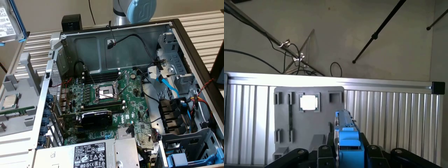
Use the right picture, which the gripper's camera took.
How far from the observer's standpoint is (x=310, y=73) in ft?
3.869

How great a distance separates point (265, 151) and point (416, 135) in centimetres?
46.5

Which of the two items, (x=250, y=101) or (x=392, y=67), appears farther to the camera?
(x=392, y=67)

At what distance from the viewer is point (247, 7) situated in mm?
1251

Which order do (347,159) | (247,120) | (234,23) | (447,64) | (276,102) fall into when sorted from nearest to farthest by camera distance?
(347,159) < (276,102) < (247,120) < (447,64) < (234,23)

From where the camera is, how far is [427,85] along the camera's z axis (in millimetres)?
426

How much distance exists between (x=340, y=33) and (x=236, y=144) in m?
1.132

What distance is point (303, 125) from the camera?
0.408 metres

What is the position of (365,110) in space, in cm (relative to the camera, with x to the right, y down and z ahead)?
(9.0, 7.5, 42.1)

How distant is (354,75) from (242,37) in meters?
1.076

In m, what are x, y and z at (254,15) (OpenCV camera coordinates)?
(-0.751, -0.646, 1.249)

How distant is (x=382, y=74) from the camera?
4.185ft

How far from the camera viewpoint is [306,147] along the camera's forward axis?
40.8cm

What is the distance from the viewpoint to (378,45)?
1.280 metres

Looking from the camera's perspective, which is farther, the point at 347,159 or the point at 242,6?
the point at 242,6

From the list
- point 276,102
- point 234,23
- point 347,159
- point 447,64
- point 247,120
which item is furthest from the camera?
point 234,23

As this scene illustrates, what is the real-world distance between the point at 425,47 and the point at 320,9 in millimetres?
1049

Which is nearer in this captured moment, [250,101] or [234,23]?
[250,101]

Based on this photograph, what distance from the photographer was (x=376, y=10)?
128.9 cm

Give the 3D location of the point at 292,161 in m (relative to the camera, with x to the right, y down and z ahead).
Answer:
(-0.027, 0.048, 0.086)

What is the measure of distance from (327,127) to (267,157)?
0.660ft

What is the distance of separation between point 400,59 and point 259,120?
4.131ft

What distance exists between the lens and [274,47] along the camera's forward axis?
1.242 m
